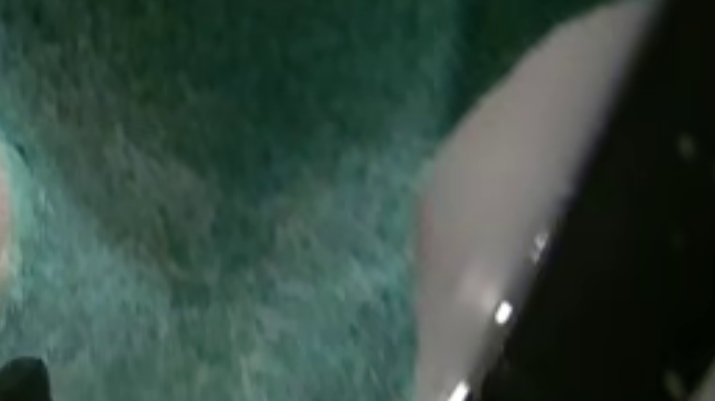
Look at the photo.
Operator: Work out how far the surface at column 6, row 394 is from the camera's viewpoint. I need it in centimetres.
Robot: 8.2 centimetres.
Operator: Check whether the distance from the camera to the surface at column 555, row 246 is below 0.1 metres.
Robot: No.
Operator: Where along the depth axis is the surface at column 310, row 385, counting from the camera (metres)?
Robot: 0.125 metres.
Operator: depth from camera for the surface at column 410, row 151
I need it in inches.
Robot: 4.3 inches.
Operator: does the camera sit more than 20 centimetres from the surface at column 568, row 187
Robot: No.
